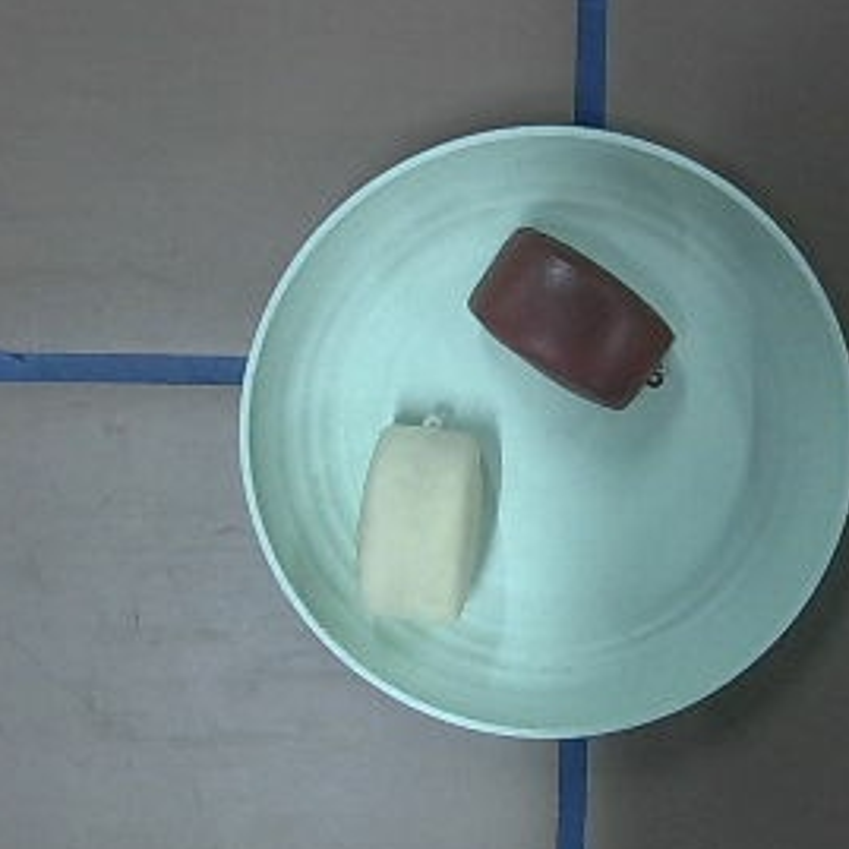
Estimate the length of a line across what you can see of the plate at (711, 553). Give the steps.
Real size ≈ 20.0 cm
Edges: (550, 127), (550, 740)
Size in pixels = 740 - 127 = 613 px
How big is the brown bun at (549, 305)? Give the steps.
Real size ≈ 6.4 cm
Edges: (489, 265), (657, 377)
Size in pixels = sqrt((657 - 489)^2 + (377 - 265)^2) = 202 px
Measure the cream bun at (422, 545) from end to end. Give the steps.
Real size ≈ 6.5 cm
Edges: (422, 424), (422, 626)
Size in pixels = 626 - 424 = 202 px
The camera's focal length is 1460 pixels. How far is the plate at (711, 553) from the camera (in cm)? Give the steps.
Distance from the camera = focal length * real size / size in pixels = 1460 * 20.0 / 613 = 47.6 cm
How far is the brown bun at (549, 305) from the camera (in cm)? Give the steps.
Distance from the camera = focal length * real size / size in pixels = 1460 * 6.4 / 202 = 46.3 cm
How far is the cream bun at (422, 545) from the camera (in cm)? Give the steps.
Distance from the camera = focal length * real size / size in pixels = 1460 * 6.5 / 202 = 47.0 cm
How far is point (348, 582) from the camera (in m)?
0.493
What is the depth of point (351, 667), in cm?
47.9
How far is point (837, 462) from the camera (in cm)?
47.4
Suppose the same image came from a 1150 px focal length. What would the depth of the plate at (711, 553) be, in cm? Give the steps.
Distance from the camera = focal length * real size / size in pixels = 1150 * 20.0 / 613 = 37.5 cm
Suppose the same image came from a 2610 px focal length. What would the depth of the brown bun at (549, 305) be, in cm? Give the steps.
Distance from the camera = focal length * real size / size in pixels = 2610 * 6.4 / 202 = 82.7 cm
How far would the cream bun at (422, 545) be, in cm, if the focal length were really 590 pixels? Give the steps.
Distance from the camera = focal length * real size / size in pixels = 590 * 6.5 / 202 = 19.0 cm
